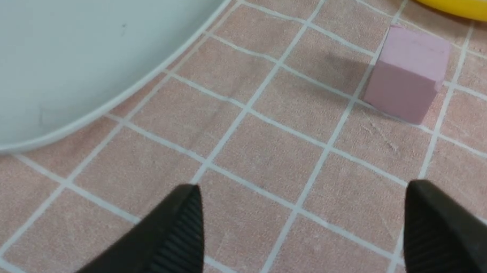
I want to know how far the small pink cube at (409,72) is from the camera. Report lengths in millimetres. Its depth is about 247 mm.
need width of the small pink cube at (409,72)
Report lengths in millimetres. That'd be about 35 mm.
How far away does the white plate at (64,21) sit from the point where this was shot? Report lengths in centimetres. The camera is 27.9 cm from the white plate at (64,21).
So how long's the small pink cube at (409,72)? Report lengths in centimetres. It measures roughly 4.9 cm.
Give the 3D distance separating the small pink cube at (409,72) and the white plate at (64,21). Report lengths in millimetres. About 194 mm apart.
